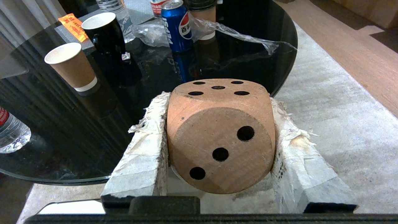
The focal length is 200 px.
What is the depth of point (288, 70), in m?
0.441
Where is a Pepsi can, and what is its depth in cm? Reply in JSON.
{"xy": [177, 27], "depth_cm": 49.5}
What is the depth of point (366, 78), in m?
0.967
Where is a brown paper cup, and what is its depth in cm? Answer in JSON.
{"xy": [70, 66], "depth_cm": 44.0}
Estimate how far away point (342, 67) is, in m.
1.036
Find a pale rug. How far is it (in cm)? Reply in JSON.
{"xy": [329, 124], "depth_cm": 82.6}
